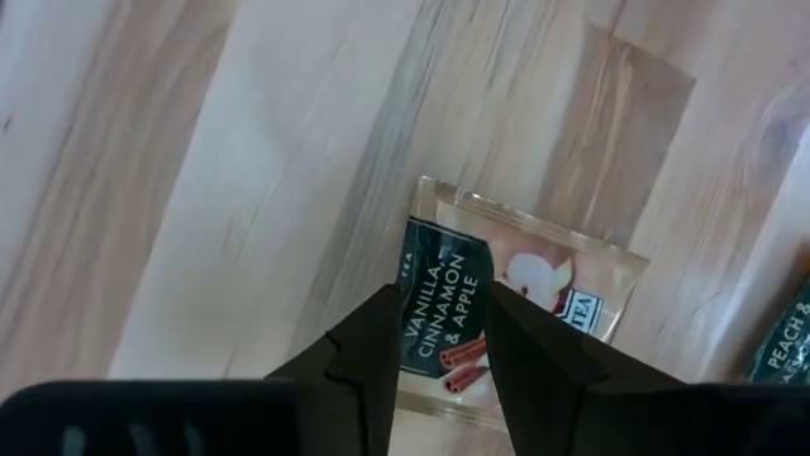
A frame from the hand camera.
### What's the lateral misalignment of the sachet located at (557, 285) relative to the jaws? Round it.
4 centimetres to the right

